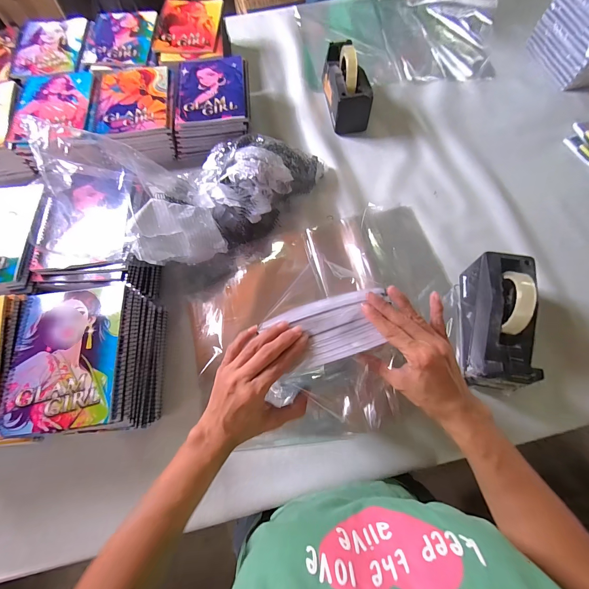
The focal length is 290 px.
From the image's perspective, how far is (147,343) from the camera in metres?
0.483

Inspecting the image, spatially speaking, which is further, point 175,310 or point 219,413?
point 175,310

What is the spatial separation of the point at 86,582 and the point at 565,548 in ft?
1.367

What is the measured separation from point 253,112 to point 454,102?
1.603 feet

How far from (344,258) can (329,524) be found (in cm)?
42.1

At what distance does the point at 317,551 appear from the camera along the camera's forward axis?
0.213m

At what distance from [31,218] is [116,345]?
11.57 inches

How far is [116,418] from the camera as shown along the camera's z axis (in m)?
0.390

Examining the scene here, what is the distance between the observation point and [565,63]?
2.245 ft

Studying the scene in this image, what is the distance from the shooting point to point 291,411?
12.34 inches

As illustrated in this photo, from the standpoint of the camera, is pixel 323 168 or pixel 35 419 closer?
pixel 35 419

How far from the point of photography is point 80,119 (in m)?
0.617

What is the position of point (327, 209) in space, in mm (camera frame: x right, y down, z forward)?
(70, -179, 614)

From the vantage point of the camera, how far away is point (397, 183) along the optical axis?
63.5cm

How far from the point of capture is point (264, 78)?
2.524 ft

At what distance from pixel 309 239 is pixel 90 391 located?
1.437 feet

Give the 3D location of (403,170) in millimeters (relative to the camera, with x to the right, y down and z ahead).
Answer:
(241, -273, 643)

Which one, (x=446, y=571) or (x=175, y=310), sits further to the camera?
(x=175, y=310)

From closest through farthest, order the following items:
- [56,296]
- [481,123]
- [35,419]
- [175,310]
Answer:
1. [35,419]
2. [56,296]
3. [175,310]
4. [481,123]

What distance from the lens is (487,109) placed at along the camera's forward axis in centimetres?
69.0

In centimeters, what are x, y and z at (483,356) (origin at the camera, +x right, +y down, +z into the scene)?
(28.4, 9.4, 44.1)

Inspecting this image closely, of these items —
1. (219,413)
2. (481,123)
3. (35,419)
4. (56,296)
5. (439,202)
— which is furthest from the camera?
(481,123)

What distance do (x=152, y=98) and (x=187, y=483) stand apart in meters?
0.728
